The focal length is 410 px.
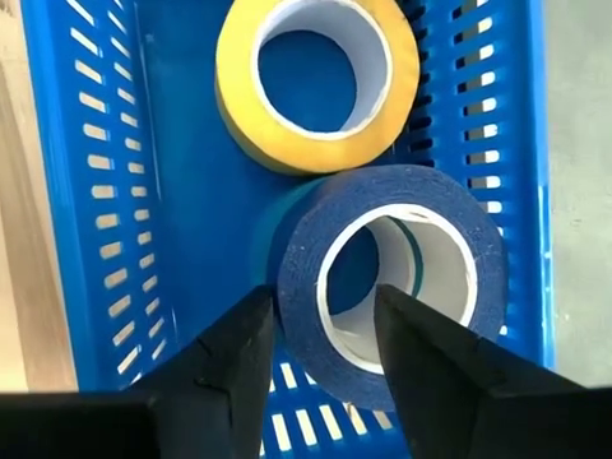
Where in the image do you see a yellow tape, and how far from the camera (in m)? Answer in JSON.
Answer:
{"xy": [315, 77], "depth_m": 0.145}

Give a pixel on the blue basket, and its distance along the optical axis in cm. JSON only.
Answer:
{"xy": [98, 191], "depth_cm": 9.3}

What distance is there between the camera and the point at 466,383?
0.06 meters

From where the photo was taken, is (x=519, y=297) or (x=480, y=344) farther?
(x=519, y=297)

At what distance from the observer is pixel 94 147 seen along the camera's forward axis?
9.3cm

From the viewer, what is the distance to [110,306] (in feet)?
0.30

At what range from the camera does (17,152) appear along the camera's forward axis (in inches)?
4.92

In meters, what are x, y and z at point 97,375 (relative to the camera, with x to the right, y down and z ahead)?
(-0.043, 0.030, 0.083)

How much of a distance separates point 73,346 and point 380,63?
0.373 feet

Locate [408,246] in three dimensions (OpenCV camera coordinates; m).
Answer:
(0.032, 0.005, 0.132)

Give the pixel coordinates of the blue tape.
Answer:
(392, 281)

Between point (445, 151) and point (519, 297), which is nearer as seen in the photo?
point (519, 297)

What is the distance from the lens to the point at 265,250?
0.480 feet

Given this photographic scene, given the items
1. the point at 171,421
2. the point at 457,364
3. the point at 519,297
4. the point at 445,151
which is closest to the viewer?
the point at 171,421

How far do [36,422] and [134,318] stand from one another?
7.5 cm

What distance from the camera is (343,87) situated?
0.15 meters

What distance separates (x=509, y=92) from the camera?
0.11 m

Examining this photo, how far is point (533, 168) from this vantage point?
10.4cm

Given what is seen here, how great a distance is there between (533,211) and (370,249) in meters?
0.06

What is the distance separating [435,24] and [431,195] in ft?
0.20
